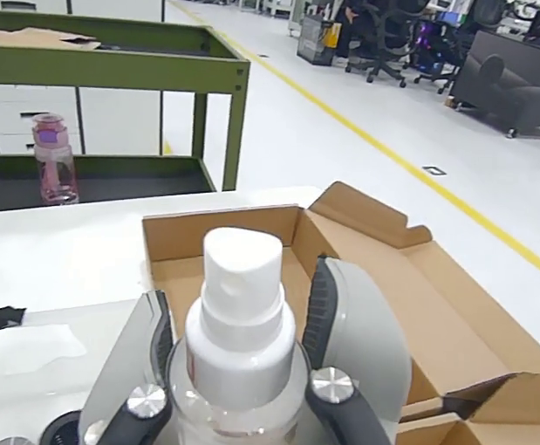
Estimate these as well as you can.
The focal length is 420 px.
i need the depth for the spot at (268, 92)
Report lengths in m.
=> ~3.504 m
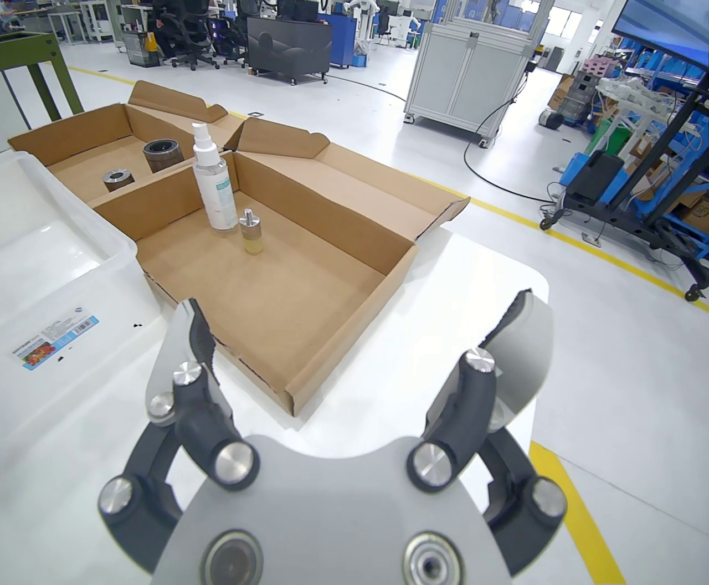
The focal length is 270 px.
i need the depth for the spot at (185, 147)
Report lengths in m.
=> ~0.467 m
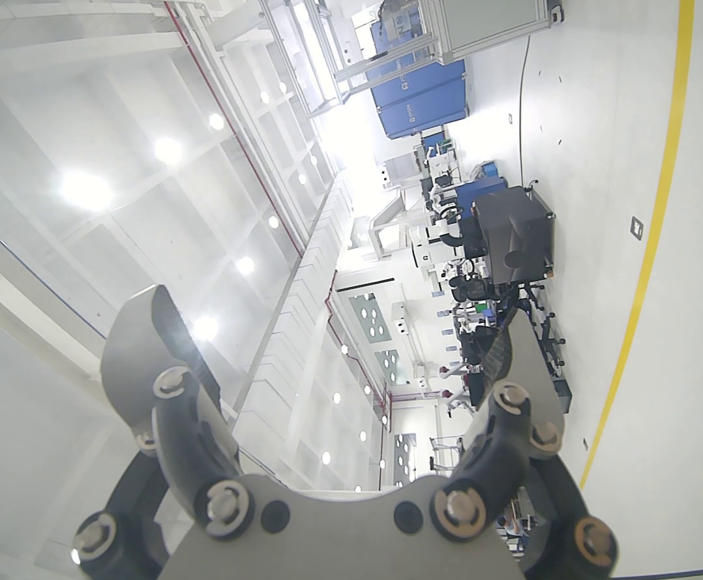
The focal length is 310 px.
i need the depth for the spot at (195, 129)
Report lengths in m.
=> ~4.829 m
